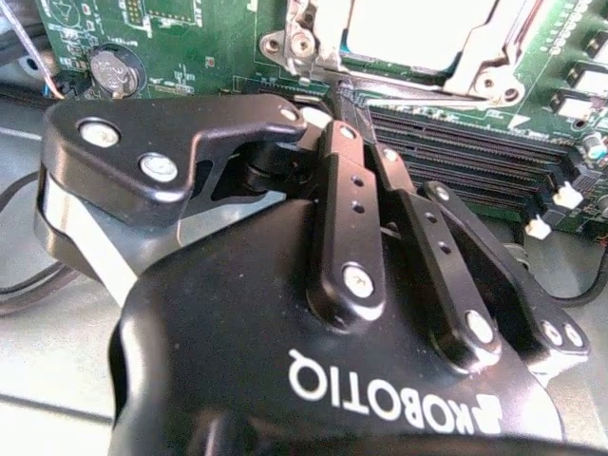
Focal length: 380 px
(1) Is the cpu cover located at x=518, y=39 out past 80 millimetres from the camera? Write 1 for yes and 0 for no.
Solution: 1
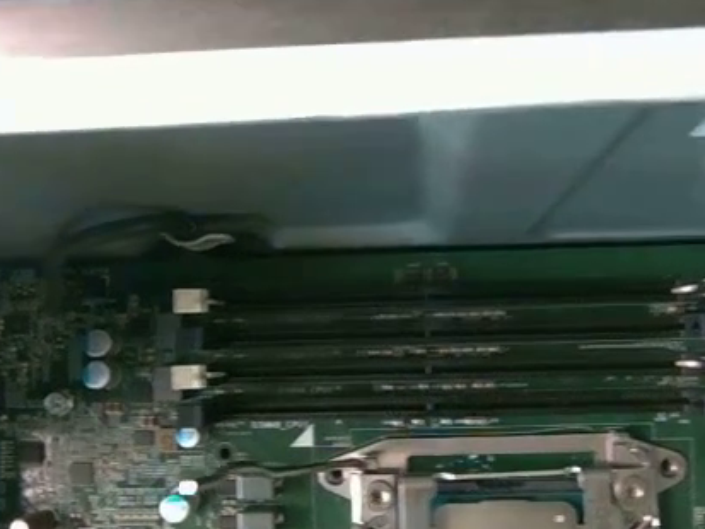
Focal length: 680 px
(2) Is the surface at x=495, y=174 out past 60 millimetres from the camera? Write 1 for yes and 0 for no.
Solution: 1
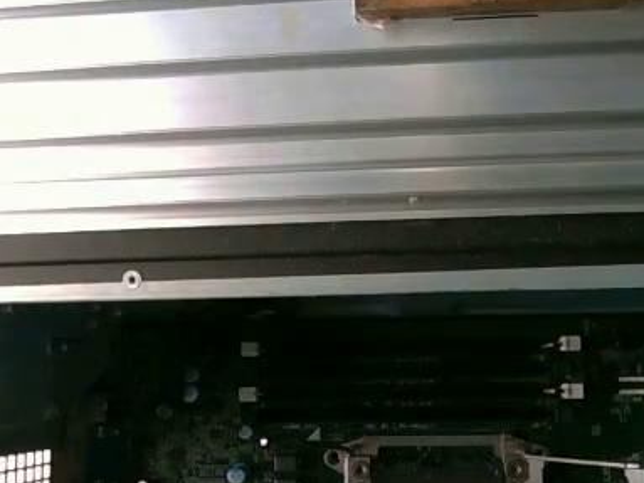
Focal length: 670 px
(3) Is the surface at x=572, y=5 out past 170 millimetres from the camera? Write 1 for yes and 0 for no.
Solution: 1
